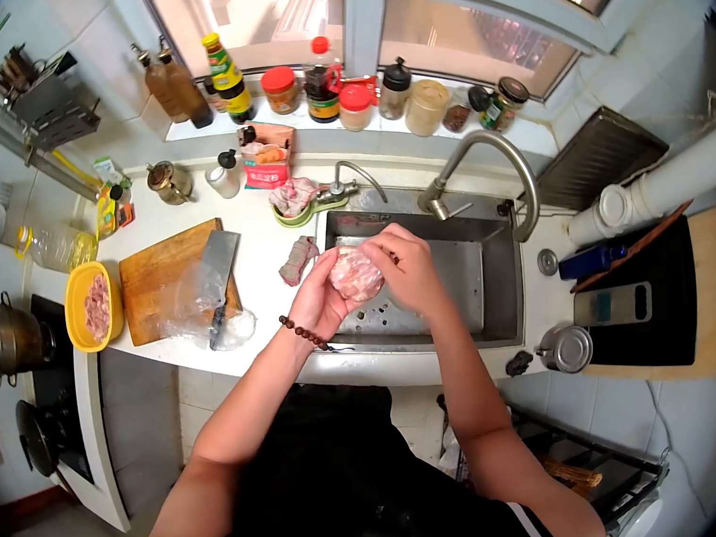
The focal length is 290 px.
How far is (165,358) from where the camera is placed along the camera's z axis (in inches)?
26.29

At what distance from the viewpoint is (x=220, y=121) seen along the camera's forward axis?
626mm

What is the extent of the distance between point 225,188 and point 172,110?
28.2cm

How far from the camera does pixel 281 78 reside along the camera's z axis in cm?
53.9

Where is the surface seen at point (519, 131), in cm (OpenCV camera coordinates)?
(46.2, -38.3, 66.6)

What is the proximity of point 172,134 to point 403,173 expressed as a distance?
657mm

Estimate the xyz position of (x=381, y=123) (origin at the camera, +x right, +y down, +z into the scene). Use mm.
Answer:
(57, -346, 634)

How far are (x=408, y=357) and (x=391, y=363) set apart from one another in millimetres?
46

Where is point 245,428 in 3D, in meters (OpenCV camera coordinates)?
(-0.142, 0.207, 0.313)

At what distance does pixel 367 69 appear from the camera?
57.5 cm

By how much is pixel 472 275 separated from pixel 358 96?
2.305 ft

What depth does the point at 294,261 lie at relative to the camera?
700 mm

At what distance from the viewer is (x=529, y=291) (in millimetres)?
740

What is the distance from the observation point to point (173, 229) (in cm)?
77.5

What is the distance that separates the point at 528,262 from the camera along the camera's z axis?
2.453ft

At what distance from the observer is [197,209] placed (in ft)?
2.48

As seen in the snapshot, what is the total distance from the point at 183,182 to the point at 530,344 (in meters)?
1.10
